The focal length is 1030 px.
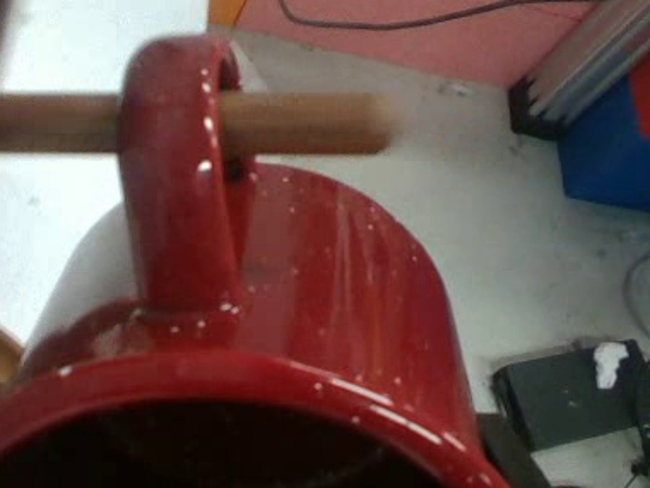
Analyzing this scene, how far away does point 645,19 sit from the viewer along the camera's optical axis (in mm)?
1184

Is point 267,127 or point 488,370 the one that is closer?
point 267,127

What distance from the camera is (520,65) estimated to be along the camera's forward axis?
1341 millimetres

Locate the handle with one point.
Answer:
[180,175]

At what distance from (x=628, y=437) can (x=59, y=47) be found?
93.0 centimetres

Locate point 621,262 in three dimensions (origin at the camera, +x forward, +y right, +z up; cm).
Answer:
(134.0, 38.1, -2.5)

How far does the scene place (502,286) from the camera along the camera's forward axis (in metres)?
1.25

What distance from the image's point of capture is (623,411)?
3.962ft

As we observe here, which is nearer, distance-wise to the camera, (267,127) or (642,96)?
(267,127)

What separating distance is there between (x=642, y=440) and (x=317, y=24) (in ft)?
2.02

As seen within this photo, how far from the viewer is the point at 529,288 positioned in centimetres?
126.2

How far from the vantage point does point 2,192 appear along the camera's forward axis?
44.5 cm

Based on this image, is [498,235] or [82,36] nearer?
[82,36]

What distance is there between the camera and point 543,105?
132.6 centimetres

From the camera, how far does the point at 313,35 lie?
4.157 ft

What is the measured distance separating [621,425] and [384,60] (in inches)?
20.93

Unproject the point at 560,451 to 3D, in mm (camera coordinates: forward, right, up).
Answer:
(1173, 266, -235)

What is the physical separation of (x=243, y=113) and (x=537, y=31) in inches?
46.65
